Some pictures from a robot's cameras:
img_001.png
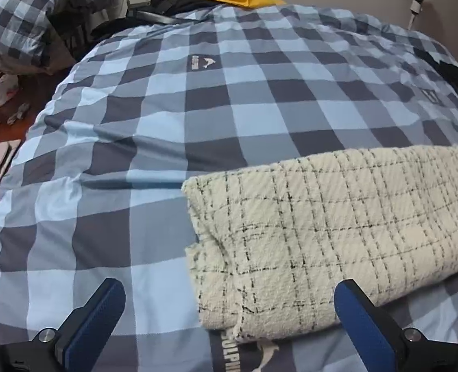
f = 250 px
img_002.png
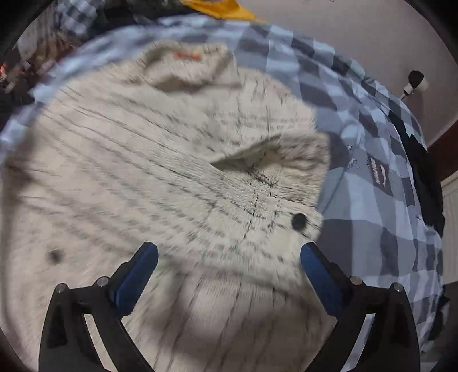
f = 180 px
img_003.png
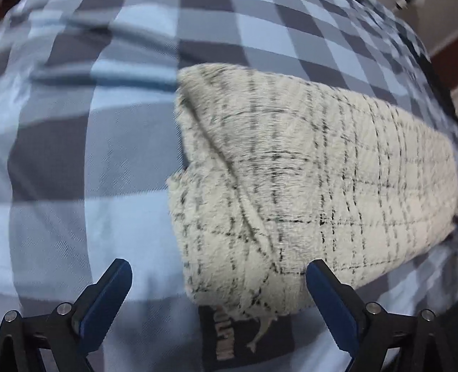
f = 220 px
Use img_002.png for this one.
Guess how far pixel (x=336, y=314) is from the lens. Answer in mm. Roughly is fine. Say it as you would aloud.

Fifty-eight millimetres

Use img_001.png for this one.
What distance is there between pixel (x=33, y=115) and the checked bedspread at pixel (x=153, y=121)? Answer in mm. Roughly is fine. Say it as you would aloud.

One thousand five hundred forty-seven millimetres

